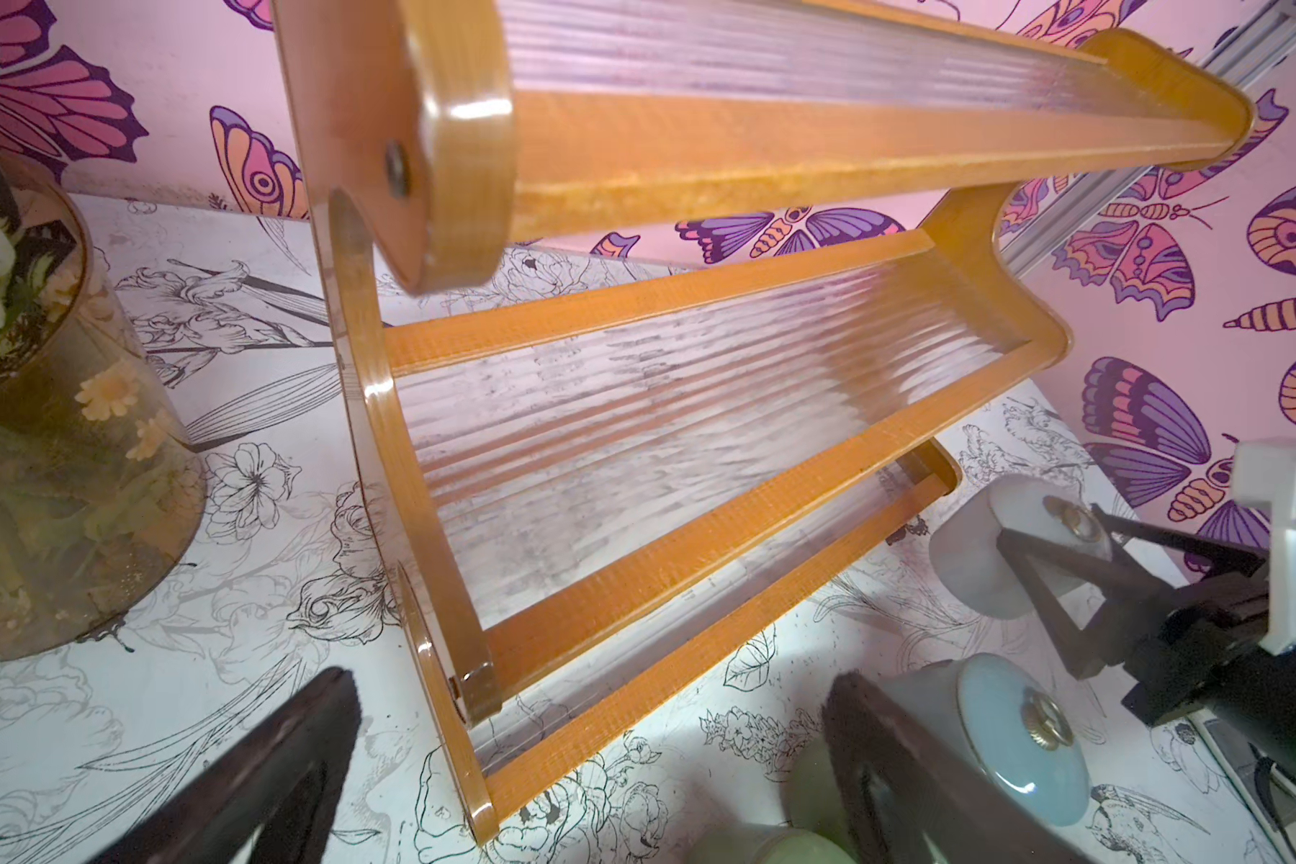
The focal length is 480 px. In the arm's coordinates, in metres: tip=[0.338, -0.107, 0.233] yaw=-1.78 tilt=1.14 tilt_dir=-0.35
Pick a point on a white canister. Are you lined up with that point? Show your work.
White canister: pixel (1028, 505)
Where the gripper would land if lowered straight down: (486, 773)
Offset right in the picture ≈ 0.329 m
Offset up in the picture ≈ 0.136 m
Picture right, in the arm's axes = (cos(yaw), sin(yaw)) = (cos(-1.78), sin(-1.78)) = (-0.208, -0.978)
Picture up, in the arm's axes = (-sin(yaw), cos(yaw)) = (0.978, -0.208)
Move = offset right · picture right + offset up · picture up = 0.329 · (-0.208, -0.978) + 0.136 · (0.978, -0.208) = (0.065, -0.350) m
Goal = tip + move = (0.338, -0.107) + (0.065, -0.350) = (0.403, -0.457) m
Distance to move = √(0.065² + (-0.350)²) = 0.356 m
Lined up (within 0.02 m)? 0.356 ≥ 0.02, so no
